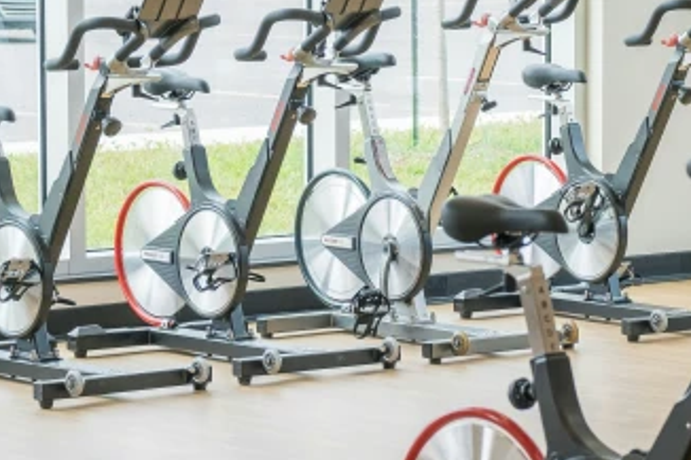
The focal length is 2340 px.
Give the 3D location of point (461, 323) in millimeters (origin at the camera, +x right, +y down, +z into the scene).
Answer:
(450, 364, 9126)

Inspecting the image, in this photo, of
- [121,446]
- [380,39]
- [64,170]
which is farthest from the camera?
[380,39]

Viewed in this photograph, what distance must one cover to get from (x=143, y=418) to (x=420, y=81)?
10.6 ft

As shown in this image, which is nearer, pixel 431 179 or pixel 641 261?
pixel 431 179

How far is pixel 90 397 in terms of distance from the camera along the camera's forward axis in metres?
7.60

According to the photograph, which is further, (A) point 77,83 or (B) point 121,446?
(A) point 77,83

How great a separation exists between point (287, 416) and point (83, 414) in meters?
0.64

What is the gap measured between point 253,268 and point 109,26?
6.06ft

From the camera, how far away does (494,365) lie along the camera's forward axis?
321 inches

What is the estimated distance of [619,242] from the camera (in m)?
8.83

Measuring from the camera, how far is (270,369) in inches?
311

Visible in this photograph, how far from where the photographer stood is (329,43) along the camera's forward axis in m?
8.41

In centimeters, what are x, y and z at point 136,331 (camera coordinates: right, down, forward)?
(-74, 36, 837)

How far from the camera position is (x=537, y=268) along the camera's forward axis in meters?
3.91

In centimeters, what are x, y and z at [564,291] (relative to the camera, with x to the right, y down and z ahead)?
(91, 26, 975)

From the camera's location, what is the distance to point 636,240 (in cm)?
1040

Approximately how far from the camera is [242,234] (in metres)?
8.07

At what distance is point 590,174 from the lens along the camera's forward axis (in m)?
8.78

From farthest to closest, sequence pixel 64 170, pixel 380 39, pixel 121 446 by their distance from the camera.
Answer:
pixel 380 39, pixel 64 170, pixel 121 446

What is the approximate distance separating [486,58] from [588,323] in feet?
4.15

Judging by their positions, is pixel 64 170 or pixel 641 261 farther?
pixel 641 261

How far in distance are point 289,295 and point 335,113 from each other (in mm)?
770

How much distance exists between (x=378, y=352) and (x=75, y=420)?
4.29ft
